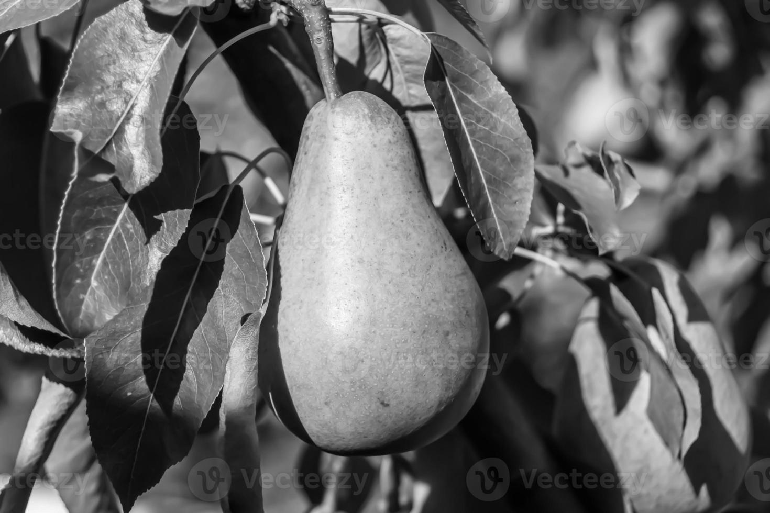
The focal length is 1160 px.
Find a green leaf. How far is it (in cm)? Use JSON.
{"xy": [707, 370], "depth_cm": 44.8}
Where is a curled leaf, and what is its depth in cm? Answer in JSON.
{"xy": [482, 141], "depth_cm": 33.9}
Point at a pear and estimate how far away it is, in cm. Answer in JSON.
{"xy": [369, 294], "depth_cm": 32.0}
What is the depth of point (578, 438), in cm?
44.7
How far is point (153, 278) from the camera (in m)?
0.338
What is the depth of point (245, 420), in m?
0.321
